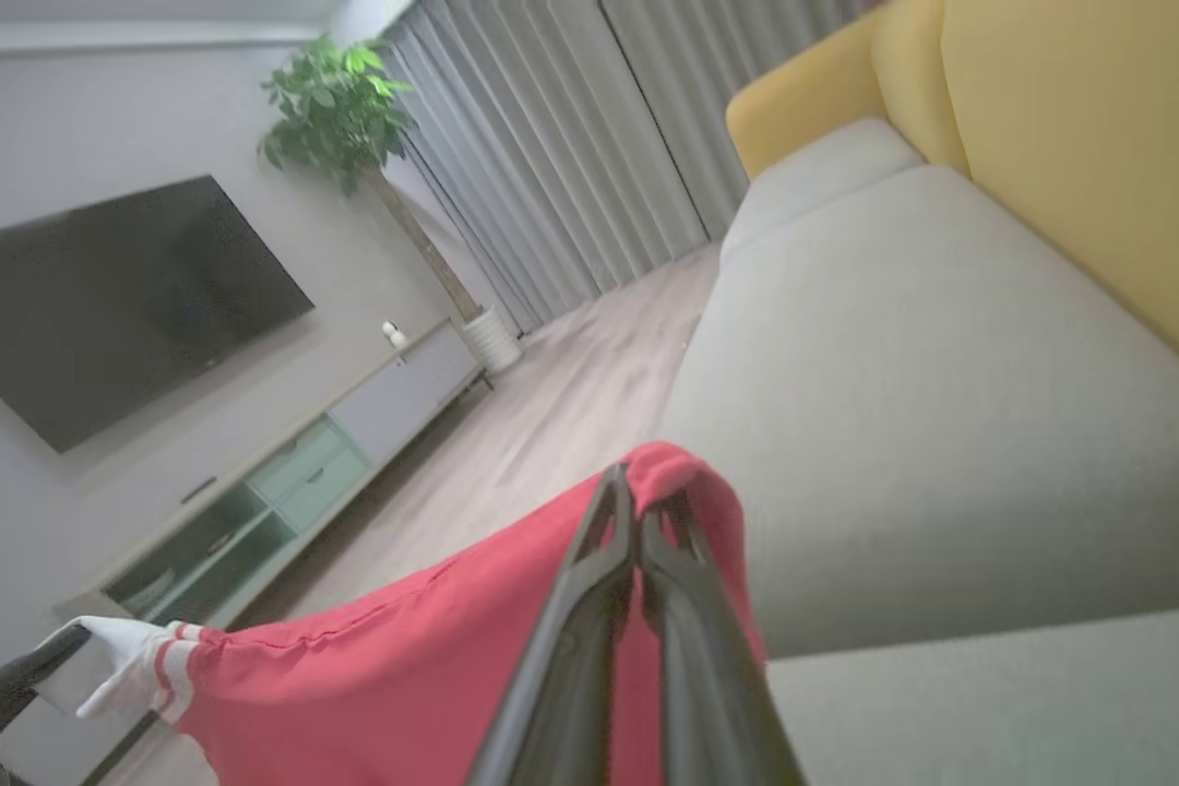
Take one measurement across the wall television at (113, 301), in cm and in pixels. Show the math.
Real span ~ 73.1 cm
Opposite edges: (61, 212), (166, 392)
Span in the image = sqrt((166 - 61)**2 + (392 - 212)**2) = 208 px
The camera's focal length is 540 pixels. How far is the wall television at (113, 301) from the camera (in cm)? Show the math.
Distance = focal length * real span / span in the image = 540 * 73.1 / 208 = 189.8 cm
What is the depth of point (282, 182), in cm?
276.8
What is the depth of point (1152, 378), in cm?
41.4
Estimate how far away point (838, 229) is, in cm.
106.1
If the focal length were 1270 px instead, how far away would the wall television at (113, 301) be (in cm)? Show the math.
Distance = focal length * real span / span in the image = 1270 * 73.1 / 208 = 446.3 cm
